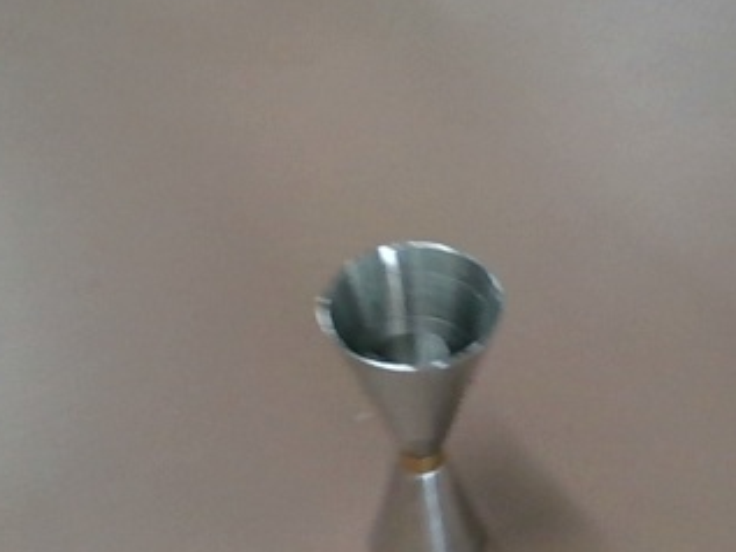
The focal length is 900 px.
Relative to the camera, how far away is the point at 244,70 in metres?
0.579

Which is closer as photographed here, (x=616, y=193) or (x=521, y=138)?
(x=616, y=193)

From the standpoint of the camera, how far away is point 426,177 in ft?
1.564

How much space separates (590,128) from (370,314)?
0.293 metres

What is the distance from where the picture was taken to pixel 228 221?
458mm

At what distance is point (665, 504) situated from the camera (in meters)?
0.315

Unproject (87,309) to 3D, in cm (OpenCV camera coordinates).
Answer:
(-12.9, 1.5, 41.6)

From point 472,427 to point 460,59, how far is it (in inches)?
11.80

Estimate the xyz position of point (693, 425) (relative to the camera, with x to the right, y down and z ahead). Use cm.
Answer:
(12.4, 5.7, 34.0)

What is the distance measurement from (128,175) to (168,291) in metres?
0.106

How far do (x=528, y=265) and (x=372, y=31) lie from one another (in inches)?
10.28

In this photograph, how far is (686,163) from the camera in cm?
46.9

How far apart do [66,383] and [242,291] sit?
0.288 feet

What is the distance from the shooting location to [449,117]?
520 millimetres

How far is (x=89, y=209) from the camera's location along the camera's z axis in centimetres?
47.6

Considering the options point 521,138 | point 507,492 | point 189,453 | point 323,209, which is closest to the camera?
point 507,492

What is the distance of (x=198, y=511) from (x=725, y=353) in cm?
21.9

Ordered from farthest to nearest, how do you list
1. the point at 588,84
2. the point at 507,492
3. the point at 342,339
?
the point at 588,84 > the point at 507,492 > the point at 342,339

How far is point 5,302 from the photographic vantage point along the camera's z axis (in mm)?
423

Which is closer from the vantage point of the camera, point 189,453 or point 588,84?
point 189,453

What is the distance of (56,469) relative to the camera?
347 millimetres

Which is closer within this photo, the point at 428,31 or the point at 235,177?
the point at 235,177

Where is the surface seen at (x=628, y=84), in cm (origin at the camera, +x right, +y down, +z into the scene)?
(15.5, -11.4, 53.3)
